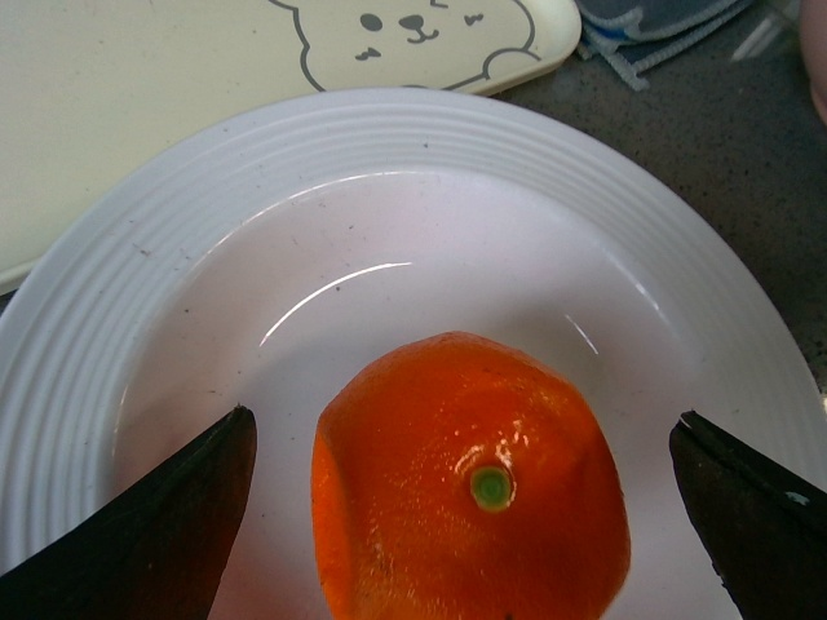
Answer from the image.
Should the hand be moved left or right to match up with the plate at [323, 231]?
(1) right
(2) left
Answer:
(2) left
Would the hand remain short of the plate at [323, 231] following a 0.04 metres forward move along its axis?
(1) No
(2) Yes
Answer:
(2) Yes
Distance of the orange from the lens?
(1) 0.087 metres
(2) 0.021 metres
(3) 0.042 metres
Answer:
(1) 0.087 metres
To get the plate at [323, 231] straight ahead of the gripper, up or down in its camera view?
(1) up
(2) down
Answer:
(1) up
